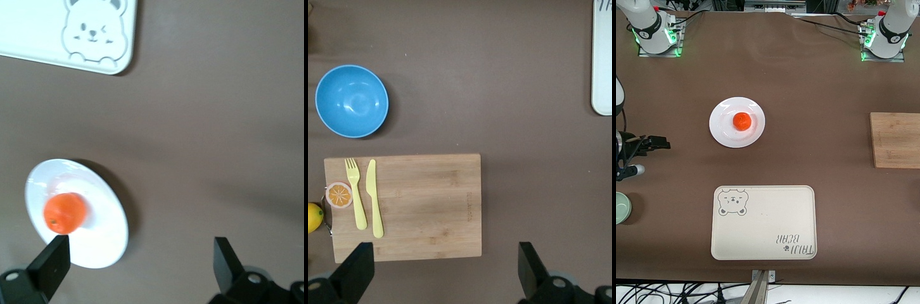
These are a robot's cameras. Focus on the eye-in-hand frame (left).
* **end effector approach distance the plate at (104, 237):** 28.9 centimeters
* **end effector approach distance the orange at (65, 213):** 25.2 centimeters
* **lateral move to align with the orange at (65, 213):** left 15.1 centimeters
